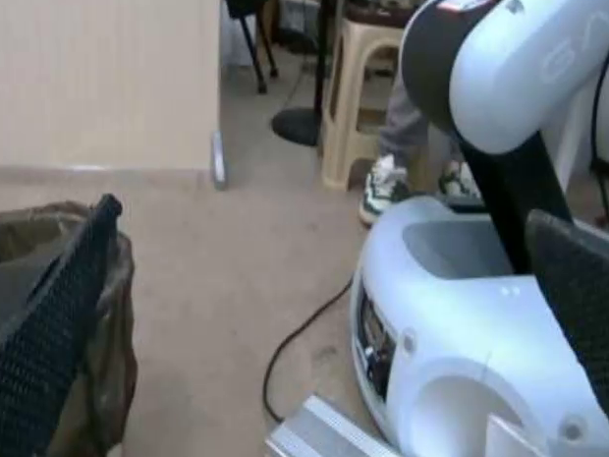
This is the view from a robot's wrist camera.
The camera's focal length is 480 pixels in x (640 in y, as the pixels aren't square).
Not the pixel distance, the real one: how far is the spot at pixel [300, 250] from the spot at pixel [360, 384]?
A: 0.944 metres
B: 0.493 metres
B: 0.493 metres
Not the pixel distance, the real one: how far is the spot at pixel [282, 308] from the spot at pixel [515, 69]?
A: 0.229 metres
B: 0.380 metres
C: 0.630 metres
D: 1.047 metres
C: 0.630 metres
Not the pixel distance, the real one: how far is the spot at pixel [296, 373] from the spot at pixel [539, 31]?
A: 0.575 metres
B: 1.188 metres
C: 2.453 metres
D: 0.279 metres
A: 0.575 metres
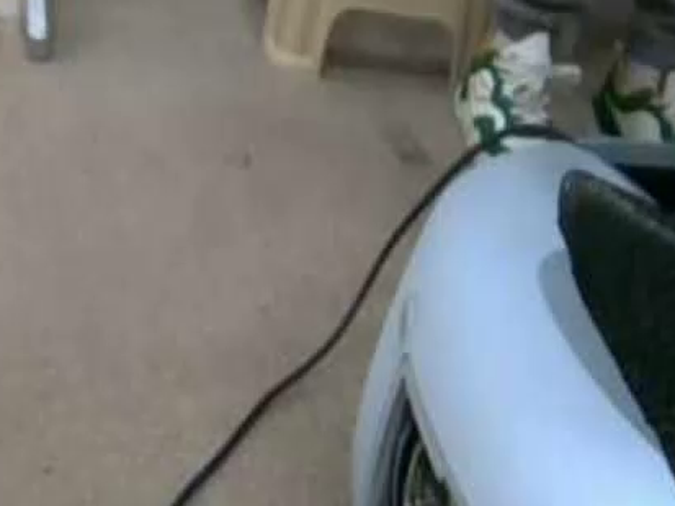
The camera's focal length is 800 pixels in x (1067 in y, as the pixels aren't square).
Not the pixel distance, the real one: how far is the spot at pixel [138, 85] from the spot at pixel [644, 341]?
A: 2.073 metres
B: 4.054 metres
C: 7.928 metres
D: 1.060 metres
D: 1.060 metres
Not the pixel distance, the real one: how far is the spot at pixel [82, 53] from the spot at pixel [393, 423]?
A: 0.776 metres
B: 0.541 metres
C: 0.377 metres
A: 0.776 metres
Not the pixel distance, the real one: how far is the spot at pixel [340, 495] from the spot at pixel [74, 74]?
A: 1.004 metres
B: 0.655 metres
C: 0.427 metres
B: 0.655 metres
